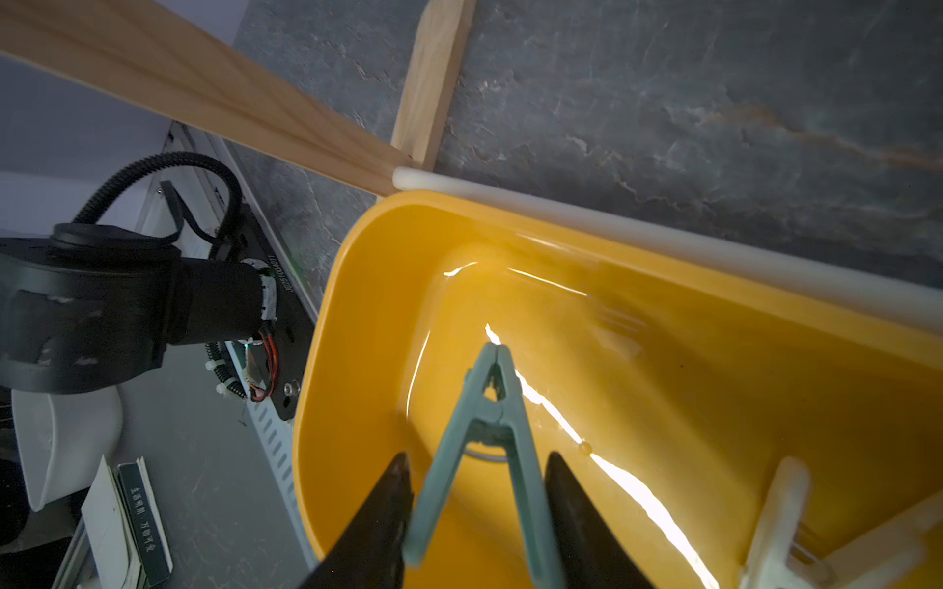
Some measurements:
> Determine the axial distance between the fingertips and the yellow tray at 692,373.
About 4.4 cm
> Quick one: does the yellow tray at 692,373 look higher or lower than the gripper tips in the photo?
Higher
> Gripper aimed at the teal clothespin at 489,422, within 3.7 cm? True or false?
True
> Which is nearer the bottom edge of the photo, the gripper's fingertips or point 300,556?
Point 300,556
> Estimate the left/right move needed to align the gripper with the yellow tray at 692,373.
8.8 cm to the right
